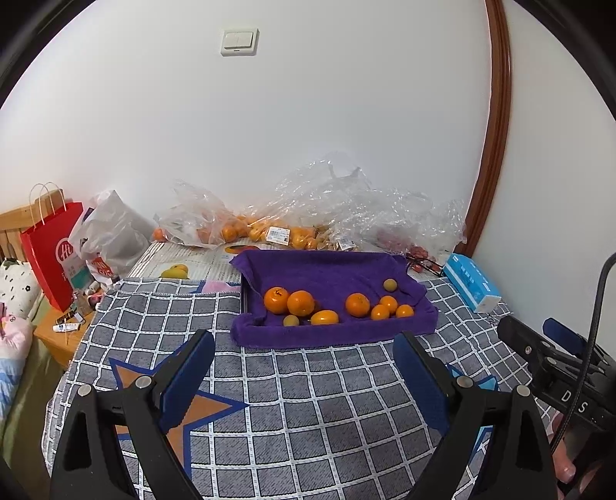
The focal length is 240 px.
### Could you figure out which of the grey plastic bag located at 113,234 and the point at 237,362 is farther away? Format: JSON
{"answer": "grey plastic bag located at 113,234"}

### Could you figure out which of the point at 318,415 and the point at 330,75 is farther away? Format: JSON
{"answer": "point at 330,75"}

### Could you figure out which of the point at 287,273 and the point at 174,338 is farther away? Format: JSON
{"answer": "point at 287,273"}

### Could you figure out which of the point at 410,327 and the point at 336,277 is farther away? Format: JSON
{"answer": "point at 336,277"}

### Estimate the true distance between the grey plastic bag located at 113,234 and the point at 410,327. I need it in centimetres. No need to be exact. Format: JSON
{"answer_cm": 69}

### Not the pixel distance, the real one: how far is the point at 318,415 from the point at 174,338? I need it in centimetres. No need to be exact. Format: JSON
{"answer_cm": 23}

